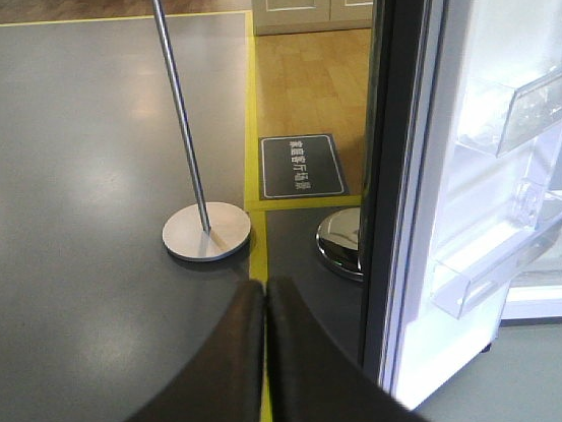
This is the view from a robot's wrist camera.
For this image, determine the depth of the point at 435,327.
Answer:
About 1.00 meters.
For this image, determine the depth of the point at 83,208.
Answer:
About 1.89 meters.
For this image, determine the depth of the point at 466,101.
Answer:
About 0.70 meters.
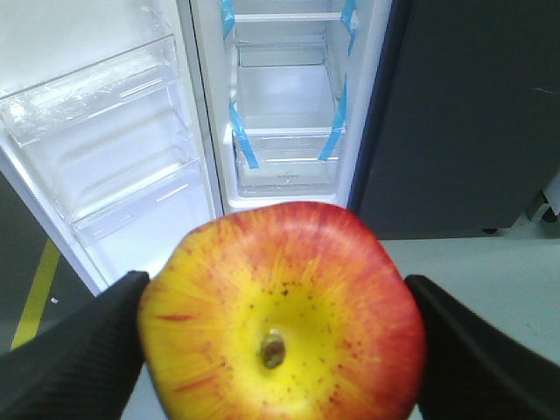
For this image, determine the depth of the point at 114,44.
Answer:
About 0.68 meters.
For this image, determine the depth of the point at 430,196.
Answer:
About 1.15 meters.
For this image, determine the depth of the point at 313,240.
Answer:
About 0.10 meters.
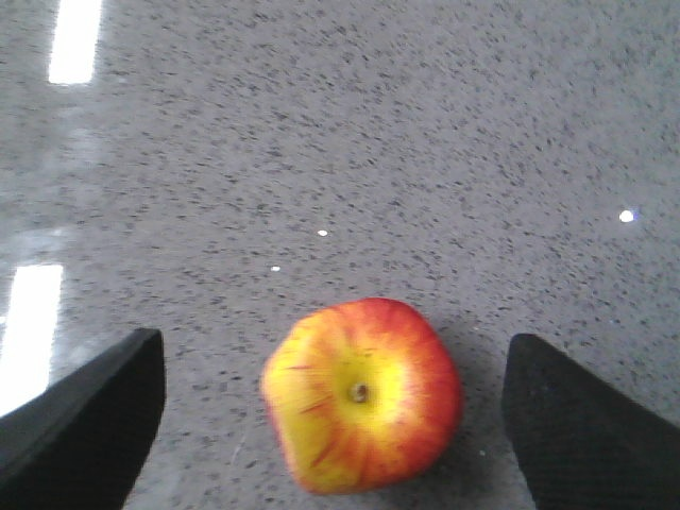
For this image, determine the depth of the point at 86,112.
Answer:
About 0.28 meters.
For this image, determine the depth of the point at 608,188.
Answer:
About 0.27 meters.
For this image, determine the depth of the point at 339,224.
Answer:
About 0.26 meters.
